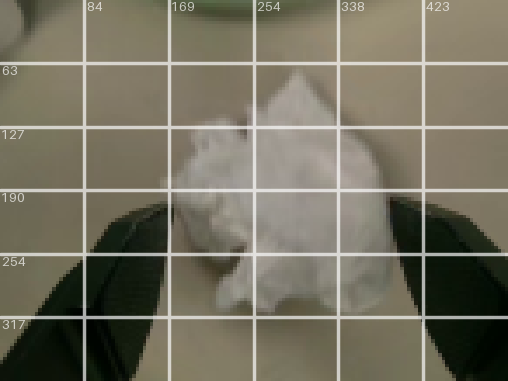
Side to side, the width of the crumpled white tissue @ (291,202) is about 7 cm.
